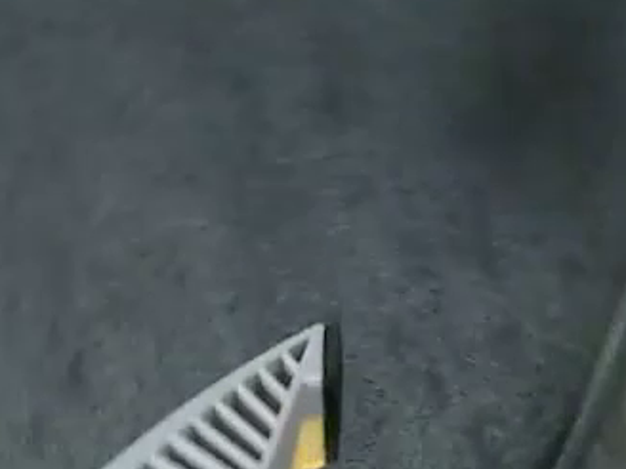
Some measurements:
Operator: Which is nearest the camera out of the spot at pixel (x=363, y=431) and the spot at pixel (x=539, y=35)? Format: JSON
Robot: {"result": "spot at pixel (x=539, y=35)"}
Operator: How far off is the spot at pixel (x=163, y=27) from whoever took this picture in centimetres? Format: JSON
Robot: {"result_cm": 17}
Operator: Can you tell how far the spot at pixel (x=333, y=285) is from the camera in centimetres? Format: JSON
Robot: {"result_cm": 17}
Operator: Let me know the depth of the spot at pixel (x=363, y=243). [centimetres] Format: JSON
Robot: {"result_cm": 17}
Operator: Give the depth of the spot at pixel (x=521, y=153) relative to the camera. [centimetres] Format: JSON
Robot: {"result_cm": 16}
